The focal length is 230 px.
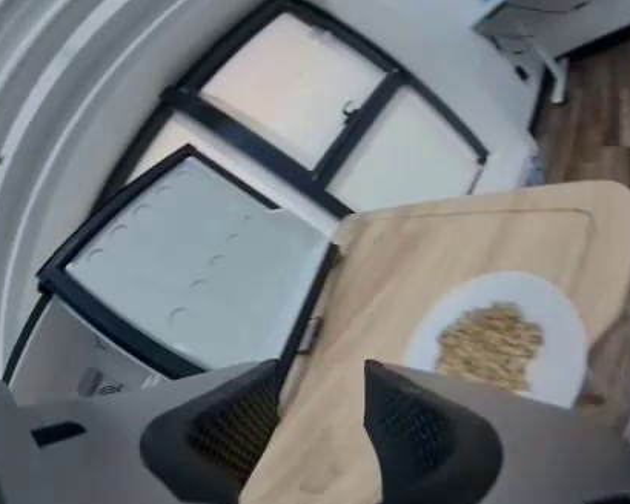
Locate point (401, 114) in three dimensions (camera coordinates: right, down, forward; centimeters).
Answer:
(48.4, -77.4, 114.0)

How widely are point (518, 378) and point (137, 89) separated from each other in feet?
4.393

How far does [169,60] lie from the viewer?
2.518 feet

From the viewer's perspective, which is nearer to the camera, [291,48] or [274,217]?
[274,217]

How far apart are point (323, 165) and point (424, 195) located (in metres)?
0.594

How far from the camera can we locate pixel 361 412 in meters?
0.223

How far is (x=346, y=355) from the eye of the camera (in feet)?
1.052

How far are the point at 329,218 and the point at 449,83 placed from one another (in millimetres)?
1024

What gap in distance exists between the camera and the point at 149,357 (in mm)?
290

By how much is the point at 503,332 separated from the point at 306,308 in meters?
0.337

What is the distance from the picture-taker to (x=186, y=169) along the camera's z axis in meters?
0.456

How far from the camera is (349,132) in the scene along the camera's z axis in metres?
1.072

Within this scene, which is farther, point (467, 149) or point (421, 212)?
point (467, 149)

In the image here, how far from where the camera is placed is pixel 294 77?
40.14 inches

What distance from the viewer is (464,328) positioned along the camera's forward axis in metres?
0.168

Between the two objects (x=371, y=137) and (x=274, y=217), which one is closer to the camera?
(x=274, y=217)

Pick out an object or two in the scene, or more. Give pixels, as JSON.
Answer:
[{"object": "tan plate", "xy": [560, 348]}]

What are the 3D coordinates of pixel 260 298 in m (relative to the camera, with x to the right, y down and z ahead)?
(-0.102, 0.088, 0.425)
